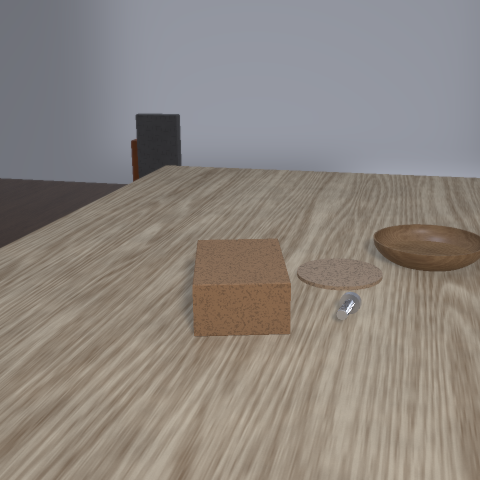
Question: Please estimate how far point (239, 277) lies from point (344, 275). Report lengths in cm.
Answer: 17 centimeters

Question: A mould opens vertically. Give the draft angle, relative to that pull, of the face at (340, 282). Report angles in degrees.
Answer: 88°

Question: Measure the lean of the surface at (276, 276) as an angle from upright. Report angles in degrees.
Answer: 90°

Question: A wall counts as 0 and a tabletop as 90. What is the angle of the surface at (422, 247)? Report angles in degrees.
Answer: 90°

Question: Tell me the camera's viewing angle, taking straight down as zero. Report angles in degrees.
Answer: 73°

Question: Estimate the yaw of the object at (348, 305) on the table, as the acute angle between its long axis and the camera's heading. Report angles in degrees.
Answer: 24°

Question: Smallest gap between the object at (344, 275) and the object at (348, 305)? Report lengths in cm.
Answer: 5 centimeters

